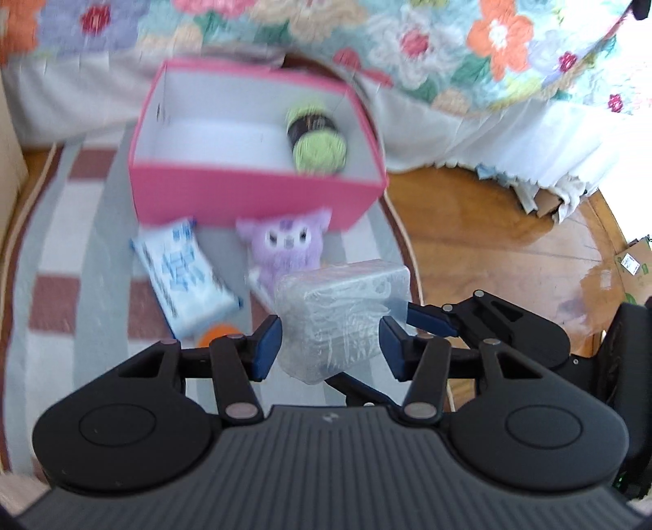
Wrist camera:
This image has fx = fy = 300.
Query: Ranking the green-and-black yarn ball located at (316, 139) and the purple plush located at (285, 249) by distance from the camera, which comes out farther?
Result: green-and-black yarn ball
Query: Range to the glossy wood floor located at (489, 245)? Use cm. Digits only.
Result: 58.8
Query: Camera-to-open pink box located at (253, 196) range? Use cm. Digits only.
Result: 31.0
